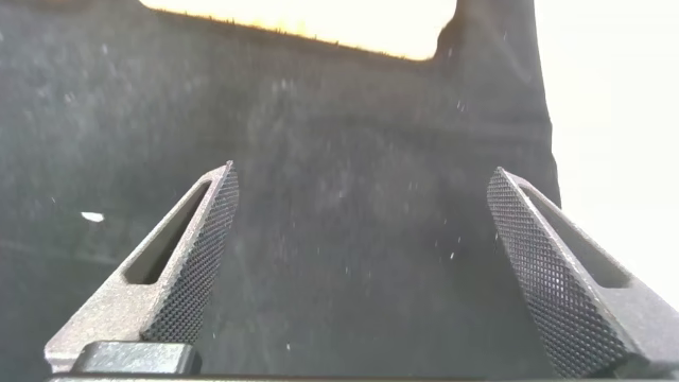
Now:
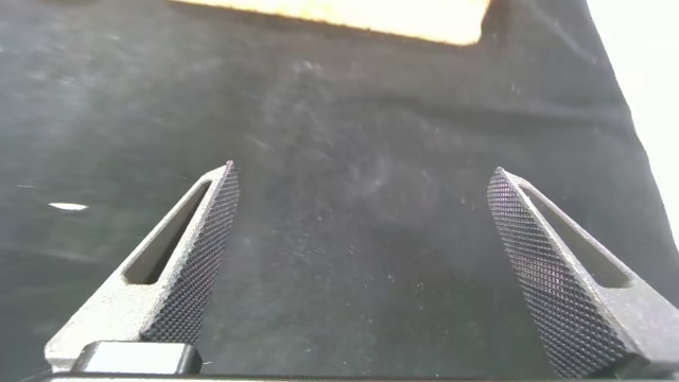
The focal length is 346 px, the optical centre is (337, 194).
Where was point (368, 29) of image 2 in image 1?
[337, 43]
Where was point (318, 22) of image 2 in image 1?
[292, 35]
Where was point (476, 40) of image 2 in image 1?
[432, 56]
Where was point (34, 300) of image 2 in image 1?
[76, 296]
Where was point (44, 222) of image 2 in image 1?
[72, 232]
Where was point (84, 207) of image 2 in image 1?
[103, 219]
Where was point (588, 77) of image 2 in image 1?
[523, 97]
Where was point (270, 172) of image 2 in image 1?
[254, 187]
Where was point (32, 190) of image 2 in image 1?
[57, 204]
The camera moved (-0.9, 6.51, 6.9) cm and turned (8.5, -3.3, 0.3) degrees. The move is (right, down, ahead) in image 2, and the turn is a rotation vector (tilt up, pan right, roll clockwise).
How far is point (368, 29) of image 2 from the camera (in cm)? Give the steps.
In image 1: (337, 43)
Lens distortion: small
Corrected for the turn = (337, 43) rotated by (-8.5, 3.3, -0.3) degrees = (356, 101)
Parallax in y = 101 - 29 = 72 px
Pixels from centre = 101 - 194 = -93 px
Depth = (focal length · move down - pixels from centre · move ahead) / parallax = (346 · 6.51 - (-93) · 6.9) / 72 = (2252.46 - (-641.7)) / 72 = 2894.16 / 72 = 40.2 cm
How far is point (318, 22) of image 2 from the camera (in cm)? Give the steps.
In image 1: (292, 35)
Lens distortion: small
Corrected for the turn = (292, 35) rotated by (-8.5, 3.3, -0.3) degrees = (313, 94)
Parallax in y = 94 - 22 = 72 px
Pixels from centre = 94 - 194 = -100 px
Depth = (focal length · move down - pixels from centre · move ahead) / parallax = (346 · 6.51 - (-100) · 6.9) / 72 = (2252.46 - (-690)) / 72 = 2942.46 / 72 = 40.9 cm
